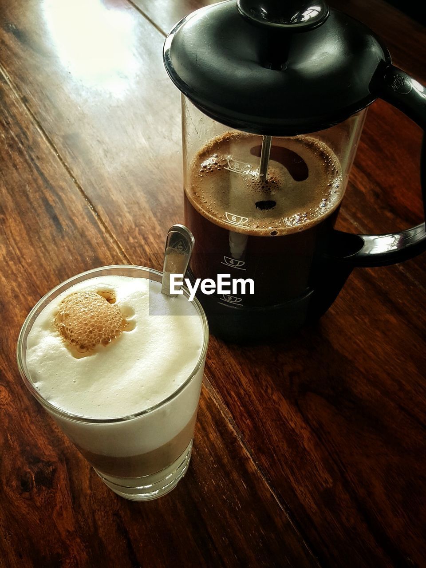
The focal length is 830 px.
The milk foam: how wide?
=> 83 millimetres
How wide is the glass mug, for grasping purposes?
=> 68 millimetres
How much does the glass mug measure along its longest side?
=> 113 millimetres
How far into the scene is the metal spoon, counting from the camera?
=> 412 millimetres
